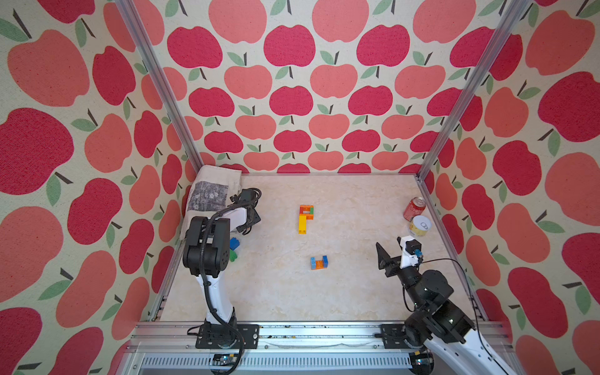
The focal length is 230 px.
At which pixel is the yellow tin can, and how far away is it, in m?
(419, 226), 0.962 m
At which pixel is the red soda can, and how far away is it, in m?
(416, 206), 0.965 m
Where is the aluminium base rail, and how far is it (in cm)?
(282, 349), 73.5 cm
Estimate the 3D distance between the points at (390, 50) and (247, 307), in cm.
106.8
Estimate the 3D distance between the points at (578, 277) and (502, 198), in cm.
28.9
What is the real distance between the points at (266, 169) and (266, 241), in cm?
44.7
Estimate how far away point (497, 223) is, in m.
0.789
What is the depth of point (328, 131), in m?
1.093
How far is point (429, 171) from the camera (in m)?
1.216
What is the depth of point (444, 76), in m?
0.891
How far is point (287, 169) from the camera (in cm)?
126.9
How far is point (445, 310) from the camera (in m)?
0.568
